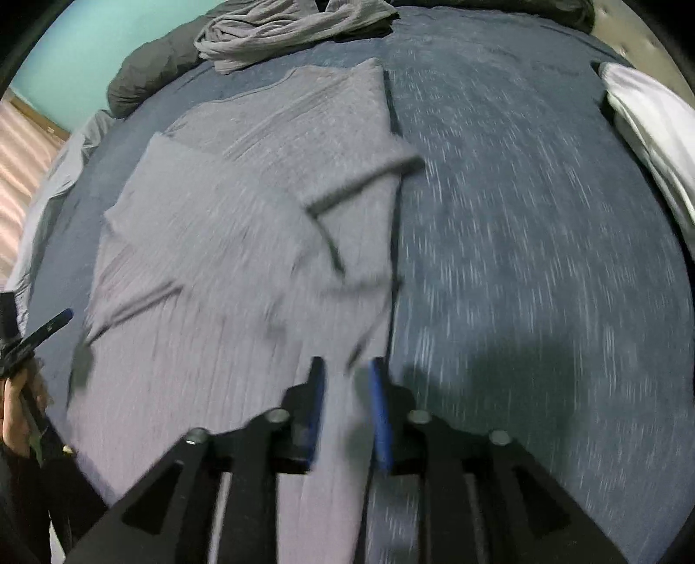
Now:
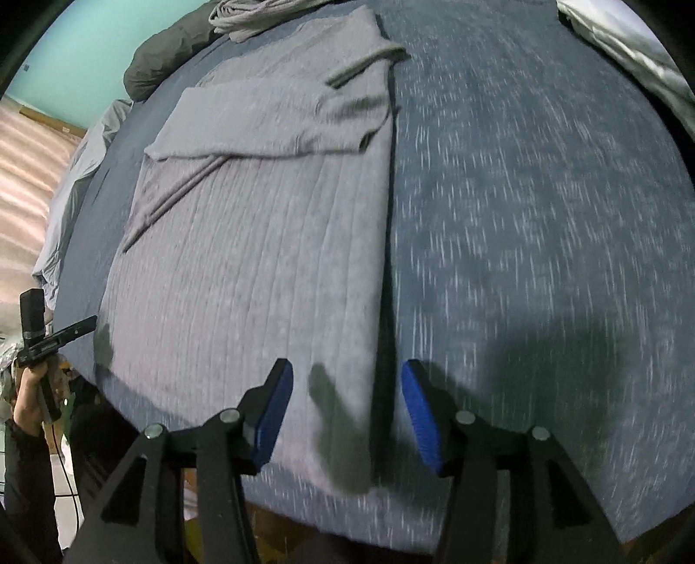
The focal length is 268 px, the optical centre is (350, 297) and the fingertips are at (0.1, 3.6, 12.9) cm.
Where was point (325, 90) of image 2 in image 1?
[307, 234]
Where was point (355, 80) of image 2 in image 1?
[348, 206]
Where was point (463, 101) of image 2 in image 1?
[486, 292]
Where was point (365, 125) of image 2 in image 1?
[355, 321]
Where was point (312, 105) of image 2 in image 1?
[287, 260]
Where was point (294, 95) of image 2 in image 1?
[266, 226]
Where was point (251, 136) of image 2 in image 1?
[212, 274]
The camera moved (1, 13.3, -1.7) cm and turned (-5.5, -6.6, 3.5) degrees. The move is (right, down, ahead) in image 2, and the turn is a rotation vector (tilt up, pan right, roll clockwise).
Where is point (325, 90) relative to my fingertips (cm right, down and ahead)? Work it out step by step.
In image 1: (307, 234)
Lens distortion: too large to triangulate
Depth by eye ≈ 20.6 cm
Right of the camera ≈ -2.4 cm
Down from the camera ≈ -20.6 cm
Offset = (right, down, depth) - fingertips = (-2.4, -20.6, 20.6) - (0.1, 3.6, 12.9) = (-2.5, -24.2, 7.7) cm
Between the fingers? no
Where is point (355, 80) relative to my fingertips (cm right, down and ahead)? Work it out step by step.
In image 1: (348, 206)
Lens distortion: too large to triangulate
Depth by eye ≈ 20.1 cm
Right of the camera ≈ 0.5 cm
Down from the camera ≈ -21.5 cm
Offset = (right, down, depth) - fingertips = (0.5, -21.5, 20.1) - (0.1, 3.6, 12.9) = (0.4, -25.1, 7.2) cm
Between the fingers? no
